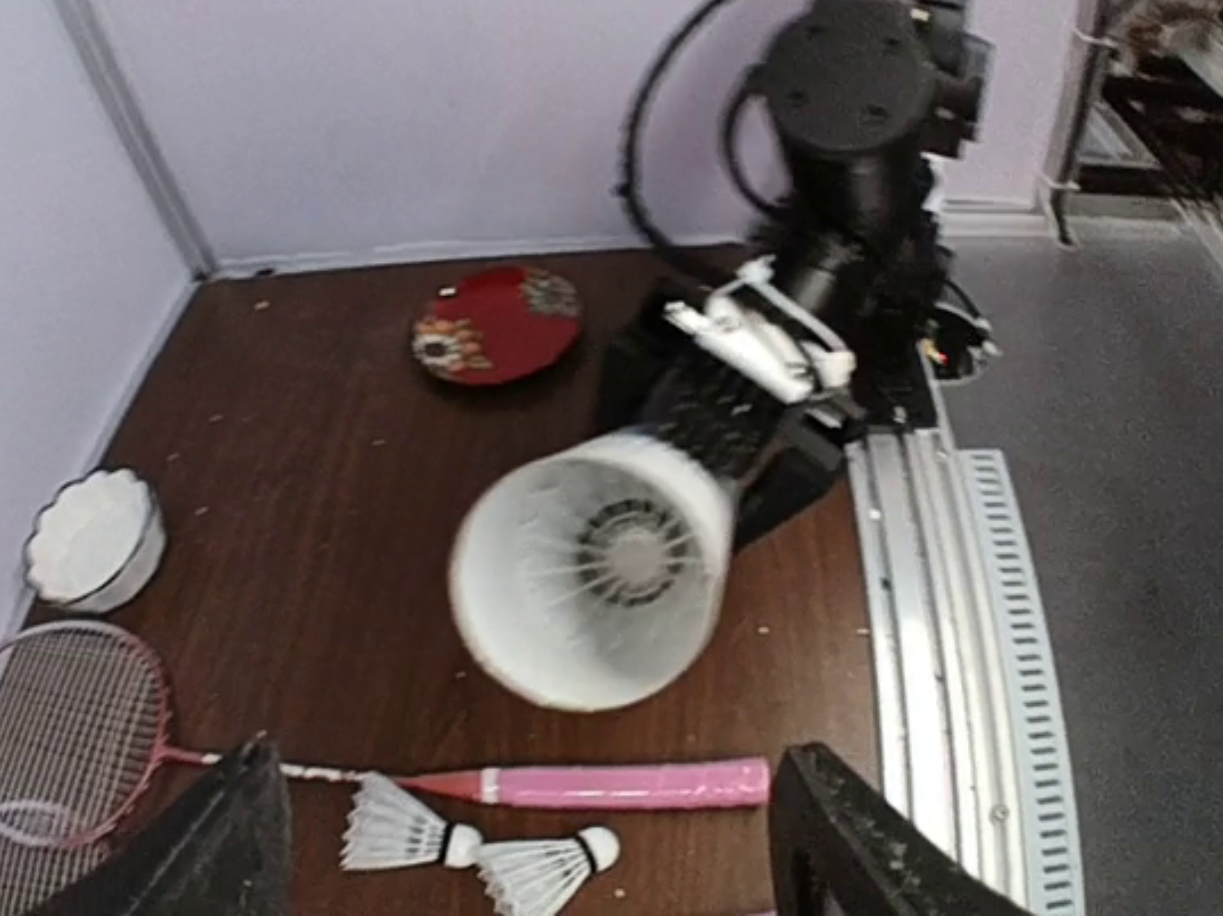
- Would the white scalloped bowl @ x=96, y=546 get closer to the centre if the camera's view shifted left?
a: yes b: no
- a
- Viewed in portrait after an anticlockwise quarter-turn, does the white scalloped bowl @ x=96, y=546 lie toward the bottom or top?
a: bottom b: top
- a
